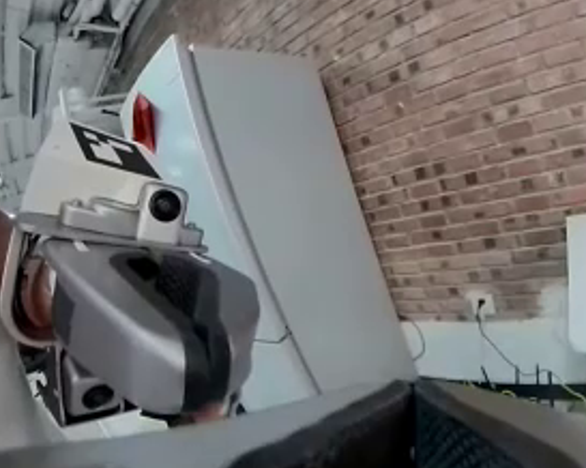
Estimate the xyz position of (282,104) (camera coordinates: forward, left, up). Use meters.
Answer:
(1.056, 0.051, 0.424)

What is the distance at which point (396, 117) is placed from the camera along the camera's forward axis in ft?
3.530

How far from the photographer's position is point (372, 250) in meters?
1.289

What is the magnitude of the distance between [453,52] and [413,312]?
1058 millimetres

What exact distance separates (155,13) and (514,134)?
2446mm

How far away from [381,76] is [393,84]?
0.063 m

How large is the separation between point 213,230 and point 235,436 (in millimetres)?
888

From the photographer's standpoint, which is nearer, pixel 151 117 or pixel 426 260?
pixel 151 117

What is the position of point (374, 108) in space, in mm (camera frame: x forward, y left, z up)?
(1128, -281, 469)

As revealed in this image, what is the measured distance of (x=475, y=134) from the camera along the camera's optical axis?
0.887 metres

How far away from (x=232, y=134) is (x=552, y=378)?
55.59 inches

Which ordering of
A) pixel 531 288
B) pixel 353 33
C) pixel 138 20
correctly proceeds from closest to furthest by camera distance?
1. pixel 531 288
2. pixel 353 33
3. pixel 138 20

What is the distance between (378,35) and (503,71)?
473 millimetres

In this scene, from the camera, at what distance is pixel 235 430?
78mm

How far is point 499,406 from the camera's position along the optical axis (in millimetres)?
70

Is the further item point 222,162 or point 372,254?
point 372,254

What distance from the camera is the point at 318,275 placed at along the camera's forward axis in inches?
42.08

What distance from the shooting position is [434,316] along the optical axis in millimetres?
1256

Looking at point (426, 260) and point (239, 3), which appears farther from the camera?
point (239, 3)

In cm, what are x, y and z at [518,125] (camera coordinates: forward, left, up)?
(77.6, -65.7, 33.7)

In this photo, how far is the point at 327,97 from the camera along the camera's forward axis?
1.270m

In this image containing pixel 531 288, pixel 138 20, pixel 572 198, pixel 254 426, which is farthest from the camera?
pixel 138 20

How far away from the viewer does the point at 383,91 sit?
42.44 inches
